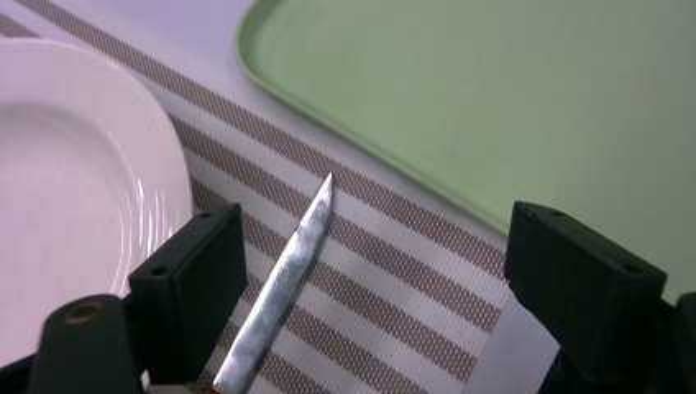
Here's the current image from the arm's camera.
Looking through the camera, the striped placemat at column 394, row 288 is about 167 mm away.
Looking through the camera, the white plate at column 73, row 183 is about 193 mm away.
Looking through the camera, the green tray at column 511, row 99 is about 188 mm away.
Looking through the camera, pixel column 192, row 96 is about 212 mm away.
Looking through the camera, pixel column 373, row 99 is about 196 mm away.
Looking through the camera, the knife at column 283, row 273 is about 171 mm away.
